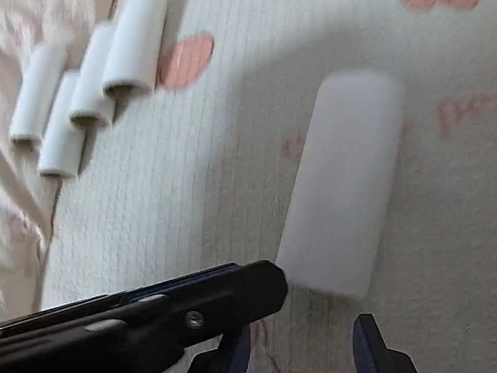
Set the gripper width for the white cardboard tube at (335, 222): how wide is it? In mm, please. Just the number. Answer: 41
